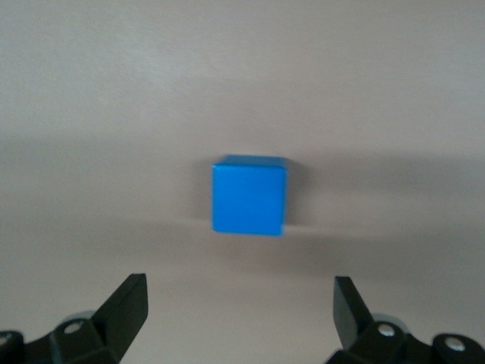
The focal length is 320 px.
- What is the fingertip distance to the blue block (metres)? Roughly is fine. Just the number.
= 0.07
